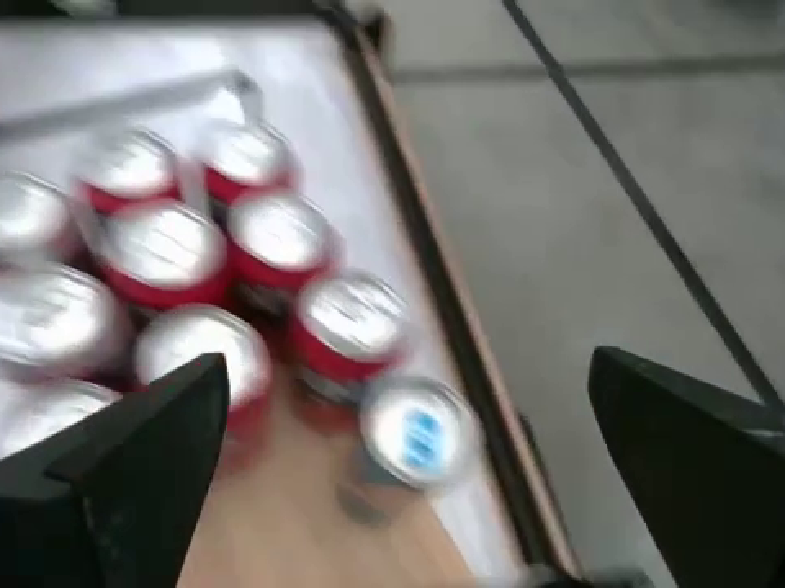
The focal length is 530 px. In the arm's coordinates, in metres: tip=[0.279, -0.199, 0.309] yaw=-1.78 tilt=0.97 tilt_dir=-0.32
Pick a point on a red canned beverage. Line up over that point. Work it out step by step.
Red canned beverage: at (349, 332)
Going straight down, the gripper lands at: (300, 570)
Offset right in the image ≈ 0.009 m
Offset up in the image ≈ 0.096 m
Image right, in the arm's axes = (cos(yaw), sin(yaw)) = (cos(-1.78), sin(-1.78)) = (-0.208, -0.978)
Image up, in the arm's axes = (-sin(yaw), cos(yaw)) = (0.978, -0.208)
Move = offset right × image right + offset up × image up = 0.009 × (-0.208, -0.978) + 0.096 × (0.978, -0.208) = (0.092, -0.029) m
New position = tip + move = (0.279, -0.199) + (0.092, -0.029) = (0.371, -0.228) m
Distance to move = √(0.092² + (-0.029)²) = 0.096 m
Already lined up (within 0.02 m)? 0.096 ≥ 0.02, so no
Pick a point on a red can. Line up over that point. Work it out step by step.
Red can: at (131, 165)
Going straight down, the gripper lands at: (300, 570)
Offset right in the image ≈ -0.124 m
Offset up in the image ≈ 0.195 m
Image right, in the arm's axes = (cos(yaw), sin(yaw)) = (cos(-1.78), sin(-1.78)) = (-0.208, -0.978)
Image up, in the arm's axes = (-sin(yaw), cos(yaw)) = (0.978, -0.208)
Move = offset right × image right + offset up × image up = -0.124 × (-0.208, -0.978) + 0.195 × (0.978, -0.208) = (0.217, 0.081) m
New position = tip + move = (0.279, -0.199) + (0.217, 0.081) = (0.496, -0.118) m
Distance to move = √(0.217² + 0.081²) = 0.232 m
Already lined up (within 0.02 m)? 0.232 ≥ 0.02, so no
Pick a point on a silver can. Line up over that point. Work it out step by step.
Silver can: at (54, 324)
Going straight down, the gripper lands at: (300, 570)
Offset right in the image ≈ -0.136 m
Offset up in the image ≈ 0.089 m
Image right, in the arm's axes = (cos(yaw), sin(yaw)) = (cos(-1.78), sin(-1.78)) = (-0.208, -0.978)
Image up, in the arm's axes = (-sin(yaw), cos(yaw)) = (0.978, -0.208)
Move = offset right × image right + offset up × image up = -0.136 × (-0.208, -0.978) + 0.089 × (0.978, -0.208) = (0.115, 0.114) m
New position = tip + move = (0.279, -0.199) + (0.115, 0.114) = (0.394, -0.085) m
Distance to move = √(0.115² + 0.114²) = 0.162 m
Already lined up (within 0.02 m)? 0.162 ≥ 0.02, so no
